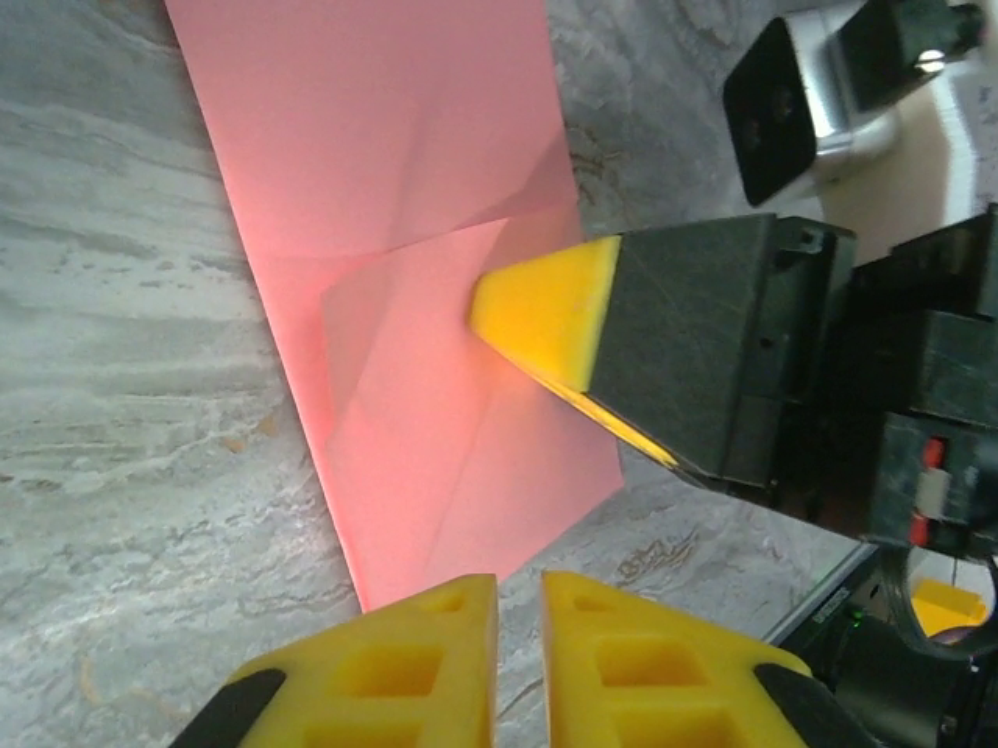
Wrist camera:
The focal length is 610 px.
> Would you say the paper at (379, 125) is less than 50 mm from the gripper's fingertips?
no
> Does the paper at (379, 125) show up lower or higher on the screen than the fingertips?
higher
